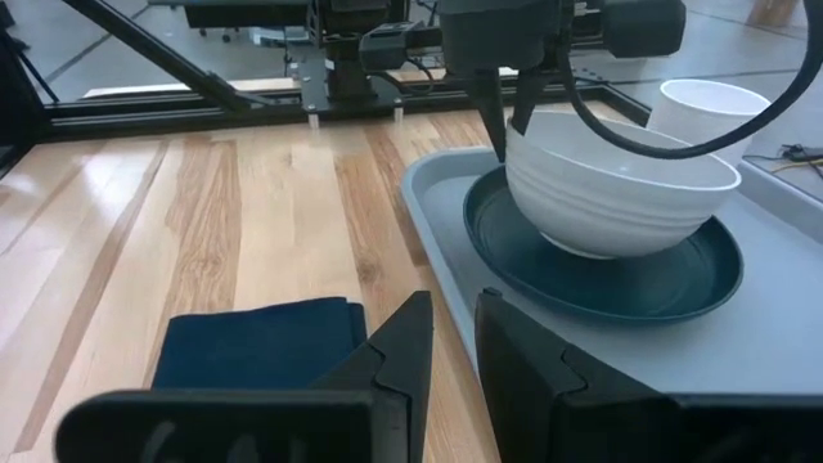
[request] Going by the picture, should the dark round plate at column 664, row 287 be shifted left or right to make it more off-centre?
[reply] right
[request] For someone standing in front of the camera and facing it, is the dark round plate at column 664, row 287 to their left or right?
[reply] left
